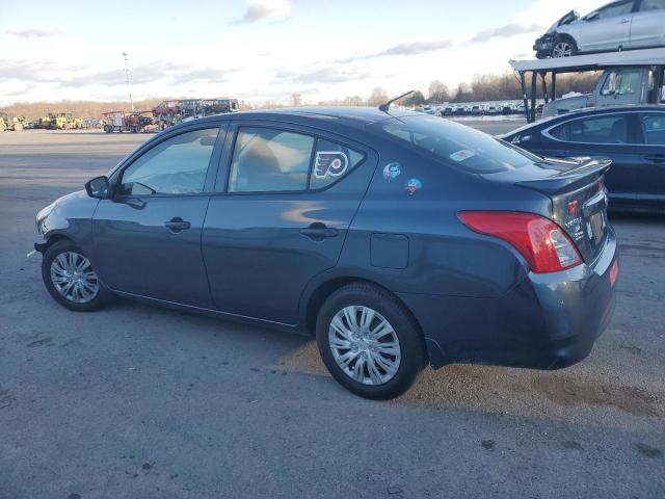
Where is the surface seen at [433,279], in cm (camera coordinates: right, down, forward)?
(53, 15, 298)

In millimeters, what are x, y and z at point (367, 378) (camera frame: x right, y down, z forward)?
(205, 763, 3381)

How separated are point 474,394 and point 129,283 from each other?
2710mm

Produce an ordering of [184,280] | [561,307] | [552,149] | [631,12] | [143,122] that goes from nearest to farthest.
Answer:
[561,307] → [184,280] → [552,149] → [631,12] → [143,122]

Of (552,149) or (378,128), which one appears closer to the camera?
(378,128)

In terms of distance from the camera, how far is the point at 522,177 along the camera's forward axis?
3.14 meters

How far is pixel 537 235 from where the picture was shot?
2.79 metres

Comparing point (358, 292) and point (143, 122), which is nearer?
point (358, 292)

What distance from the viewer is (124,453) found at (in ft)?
9.66

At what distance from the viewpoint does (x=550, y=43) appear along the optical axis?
14227 millimetres

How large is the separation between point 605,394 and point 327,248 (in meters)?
1.82

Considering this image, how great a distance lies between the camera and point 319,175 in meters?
3.46

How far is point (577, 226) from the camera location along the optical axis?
9.87ft

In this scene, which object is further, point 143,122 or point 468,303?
point 143,122

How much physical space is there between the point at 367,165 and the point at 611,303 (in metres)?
1.60

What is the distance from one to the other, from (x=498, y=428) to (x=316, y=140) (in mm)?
1947

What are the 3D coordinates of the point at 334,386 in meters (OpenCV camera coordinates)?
(0.01, 0.85, 3.58)

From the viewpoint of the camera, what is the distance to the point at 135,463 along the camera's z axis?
2.87 metres

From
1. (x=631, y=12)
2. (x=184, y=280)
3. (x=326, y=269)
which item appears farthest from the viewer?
(x=631, y=12)

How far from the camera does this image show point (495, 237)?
2.83 metres

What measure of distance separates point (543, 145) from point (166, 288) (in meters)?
5.68

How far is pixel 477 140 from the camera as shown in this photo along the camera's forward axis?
151 inches

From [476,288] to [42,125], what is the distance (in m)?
80.9
